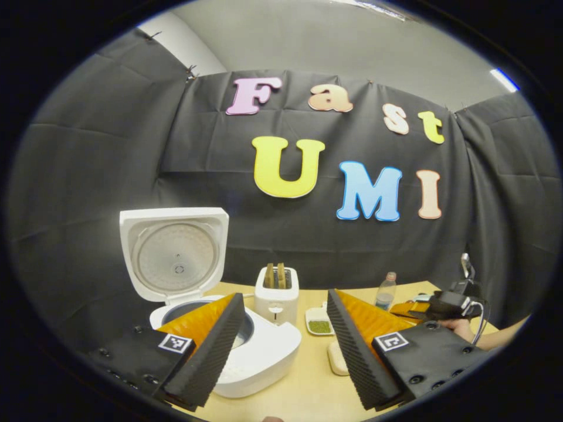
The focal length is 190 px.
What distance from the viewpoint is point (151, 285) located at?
1.099 ft

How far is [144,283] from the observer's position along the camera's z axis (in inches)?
12.55

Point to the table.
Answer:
(311, 392)

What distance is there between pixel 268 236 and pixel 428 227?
0.928m

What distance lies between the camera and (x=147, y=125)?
687mm

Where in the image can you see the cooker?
(235, 351)

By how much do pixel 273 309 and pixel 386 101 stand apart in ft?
4.359

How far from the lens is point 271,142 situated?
2.852 feet

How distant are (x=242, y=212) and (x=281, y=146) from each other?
41.4cm

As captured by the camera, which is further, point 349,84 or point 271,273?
point 349,84

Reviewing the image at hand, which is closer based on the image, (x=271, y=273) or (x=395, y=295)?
(x=271, y=273)

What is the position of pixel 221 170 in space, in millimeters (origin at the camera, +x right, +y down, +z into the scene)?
(-298, -230, 874)

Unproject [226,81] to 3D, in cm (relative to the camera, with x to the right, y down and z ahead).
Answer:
(-34.5, -91.5, 86.1)

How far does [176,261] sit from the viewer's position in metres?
0.379

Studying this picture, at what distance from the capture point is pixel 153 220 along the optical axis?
0.972 ft

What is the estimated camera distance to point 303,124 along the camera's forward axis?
34.40 inches

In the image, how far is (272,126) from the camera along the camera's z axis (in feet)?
2.878

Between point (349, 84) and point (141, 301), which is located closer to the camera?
point (141, 301)

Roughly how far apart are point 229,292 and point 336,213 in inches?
26.30
